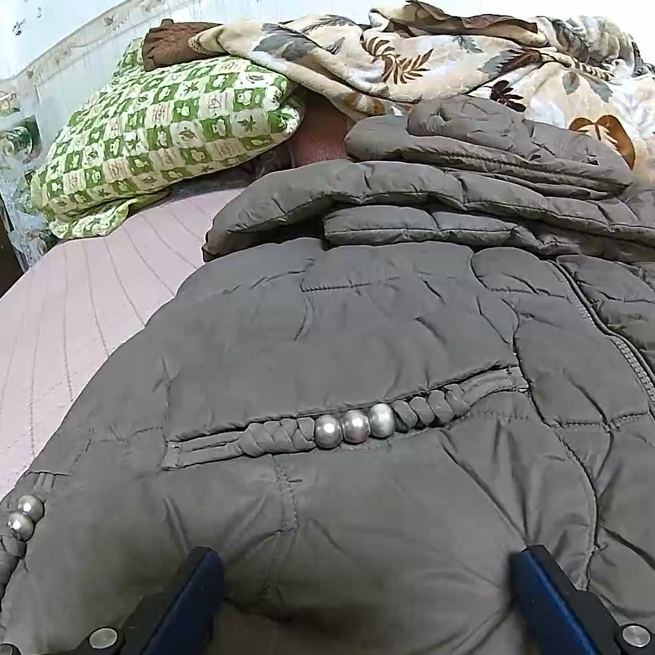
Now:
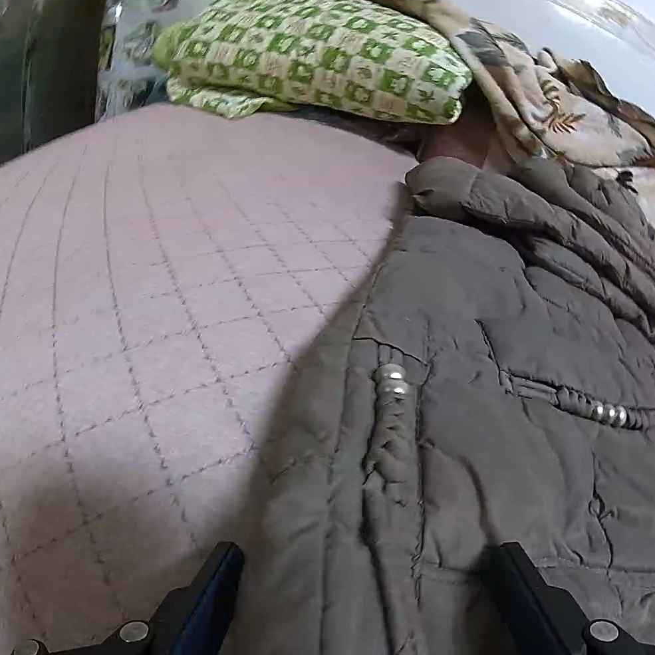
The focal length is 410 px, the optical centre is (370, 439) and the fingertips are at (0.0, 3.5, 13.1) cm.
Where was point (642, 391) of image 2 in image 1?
[448, 353]
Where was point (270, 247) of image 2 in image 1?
[69, 379]
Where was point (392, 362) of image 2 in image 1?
[30, 493]
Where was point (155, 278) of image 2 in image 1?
out of view
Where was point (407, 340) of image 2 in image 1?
[62, 456]
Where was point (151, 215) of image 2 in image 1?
[5, 383]
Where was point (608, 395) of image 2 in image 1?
[357, 395]
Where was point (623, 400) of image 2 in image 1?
[394, 390]
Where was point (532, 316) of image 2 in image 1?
[253, 332]
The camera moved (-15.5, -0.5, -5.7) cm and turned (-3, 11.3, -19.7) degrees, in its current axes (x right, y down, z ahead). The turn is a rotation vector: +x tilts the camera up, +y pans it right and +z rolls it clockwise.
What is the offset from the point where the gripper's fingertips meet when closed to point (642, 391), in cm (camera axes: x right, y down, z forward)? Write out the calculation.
In image 1: (448, 353)
Lens distortion: too large to triangulate
Estimated depth ≈ 20.9 cm
Right of the camera ≈ 16.7 cm
Down from the camera ≈ -2.9 cm
From the fingertips = (right, down, depth) − fingertips = (16.7, -2.9, 20.9) − (0.0, 3.5, 13.1) = (16.7, -6.4, 7.8) cm
If I closed now, would that point be between the fingertips? no
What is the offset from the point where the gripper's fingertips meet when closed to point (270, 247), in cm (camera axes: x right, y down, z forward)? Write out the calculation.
In image 1: (69, 379)
Lens distortion: too large to triangulate
Estimated depth ≈ 23.5 cm
Right of the camera ≈ -6.3 cm
Down from the camera ≈ -12.2 cm
From the fingertips = (right, down, depth) − fingertips = (-6.3, -12.2, 23.5) − (0.0, 3.5, 13.1) = (-6.3, -15.7, 10.4) cm
If I closed now, would that point be between the fingertips? no
